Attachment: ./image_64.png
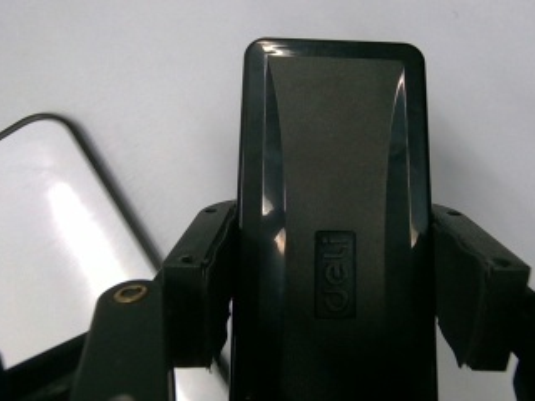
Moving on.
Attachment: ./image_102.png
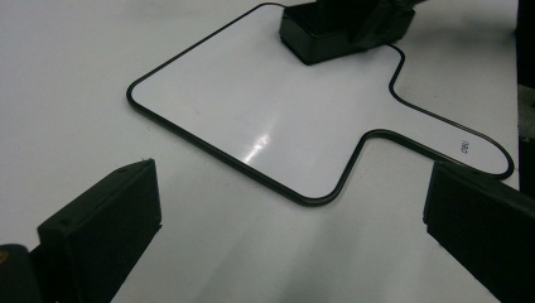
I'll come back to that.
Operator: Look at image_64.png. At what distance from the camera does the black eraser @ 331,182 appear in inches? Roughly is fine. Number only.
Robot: 3
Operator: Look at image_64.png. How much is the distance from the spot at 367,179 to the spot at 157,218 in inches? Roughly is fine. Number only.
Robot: 4
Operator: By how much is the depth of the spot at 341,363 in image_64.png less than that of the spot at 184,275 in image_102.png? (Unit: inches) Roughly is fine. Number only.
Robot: 2
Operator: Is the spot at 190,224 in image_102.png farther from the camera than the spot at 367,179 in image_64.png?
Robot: Yes
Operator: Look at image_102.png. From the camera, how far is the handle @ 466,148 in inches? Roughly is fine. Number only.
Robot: 7
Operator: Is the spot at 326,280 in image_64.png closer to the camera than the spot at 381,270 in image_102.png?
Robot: Yes
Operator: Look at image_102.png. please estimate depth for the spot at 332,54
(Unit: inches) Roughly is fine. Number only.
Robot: 9
